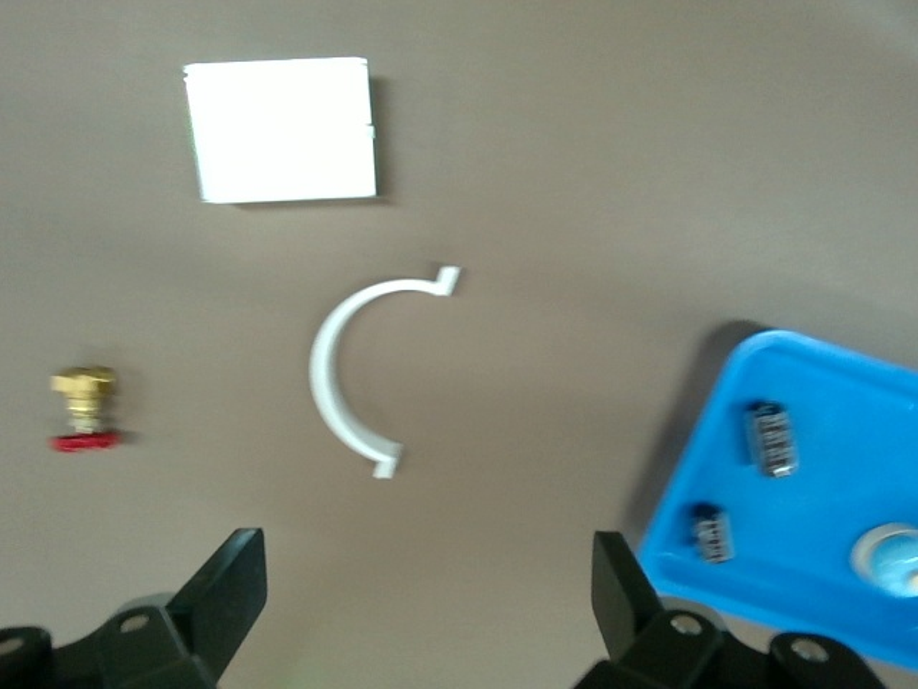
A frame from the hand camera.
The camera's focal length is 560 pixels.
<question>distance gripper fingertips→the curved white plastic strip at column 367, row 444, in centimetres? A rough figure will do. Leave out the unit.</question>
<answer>34</answer>
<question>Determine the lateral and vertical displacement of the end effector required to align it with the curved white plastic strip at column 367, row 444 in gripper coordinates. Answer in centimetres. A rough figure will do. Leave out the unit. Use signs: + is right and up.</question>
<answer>-7, -5</answer>
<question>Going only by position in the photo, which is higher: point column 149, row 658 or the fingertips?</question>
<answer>the fingertips</answer>
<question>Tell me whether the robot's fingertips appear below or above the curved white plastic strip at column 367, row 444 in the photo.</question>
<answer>below</answer>
